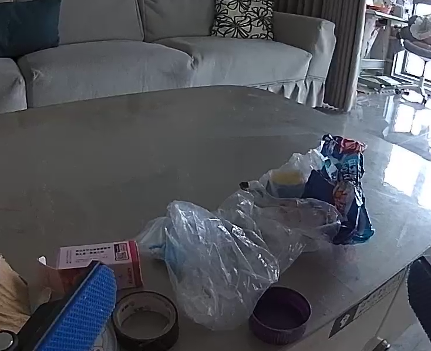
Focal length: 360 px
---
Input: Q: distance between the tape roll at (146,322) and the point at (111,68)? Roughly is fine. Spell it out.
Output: One hundred twenty-five centimetres.
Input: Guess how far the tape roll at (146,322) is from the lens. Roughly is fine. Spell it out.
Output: Twenty-five centimetres.
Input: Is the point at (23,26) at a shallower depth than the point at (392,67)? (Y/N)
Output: Y.
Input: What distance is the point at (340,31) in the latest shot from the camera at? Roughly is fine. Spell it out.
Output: Two hundred one centimetres.
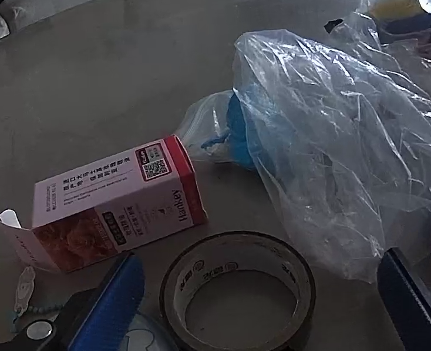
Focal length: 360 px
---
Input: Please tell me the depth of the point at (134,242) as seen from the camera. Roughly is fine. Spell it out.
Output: Fourteen centimetres.
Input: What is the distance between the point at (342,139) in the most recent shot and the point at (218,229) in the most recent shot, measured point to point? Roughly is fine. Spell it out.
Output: Seven centimetres.
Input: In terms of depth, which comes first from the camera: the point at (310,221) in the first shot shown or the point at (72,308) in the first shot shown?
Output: The point at (72,308) in the first shot shown.
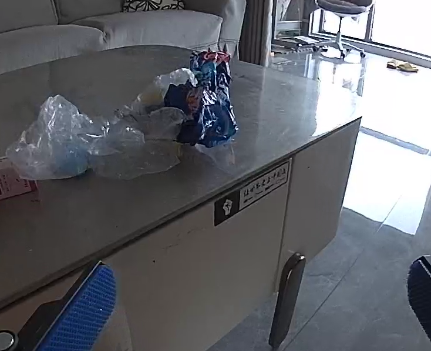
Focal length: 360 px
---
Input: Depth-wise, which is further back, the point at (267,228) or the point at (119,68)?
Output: The point at (119,68).
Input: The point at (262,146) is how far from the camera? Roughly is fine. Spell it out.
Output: Thirty-eight centimetres.
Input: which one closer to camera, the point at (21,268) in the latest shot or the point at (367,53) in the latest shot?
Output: The point at (21,268) in the latest shot.
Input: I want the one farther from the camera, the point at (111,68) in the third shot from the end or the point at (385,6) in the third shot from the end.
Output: The point at (385,6) in the third shot from the end.
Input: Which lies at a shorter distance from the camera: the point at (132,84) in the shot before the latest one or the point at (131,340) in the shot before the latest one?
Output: The point at (131,340) in the shot before the latest one.
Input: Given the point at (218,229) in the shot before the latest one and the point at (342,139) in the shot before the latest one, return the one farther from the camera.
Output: The point at (218,229) in the shot before the latest one.
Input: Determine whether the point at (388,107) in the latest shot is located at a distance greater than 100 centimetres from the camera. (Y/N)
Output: Y.
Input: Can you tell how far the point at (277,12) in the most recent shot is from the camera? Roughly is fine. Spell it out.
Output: Three hundred sixteen centimetres.
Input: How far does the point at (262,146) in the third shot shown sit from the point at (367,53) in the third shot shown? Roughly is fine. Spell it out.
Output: Three hundred forty-nine centimetres.
